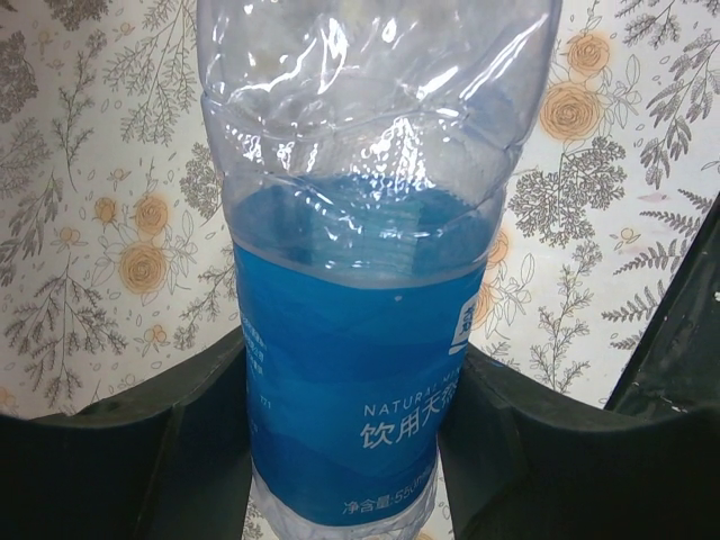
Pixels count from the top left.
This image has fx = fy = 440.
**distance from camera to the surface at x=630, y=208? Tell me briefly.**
Looks like 11.4 in.

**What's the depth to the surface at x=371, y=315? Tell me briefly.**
Looks like 3.1 in.

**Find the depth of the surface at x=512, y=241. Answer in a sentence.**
It's about 11.8 in away.

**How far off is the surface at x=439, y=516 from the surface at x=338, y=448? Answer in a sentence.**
I'd say 9.9 in.

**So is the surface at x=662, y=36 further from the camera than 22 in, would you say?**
no

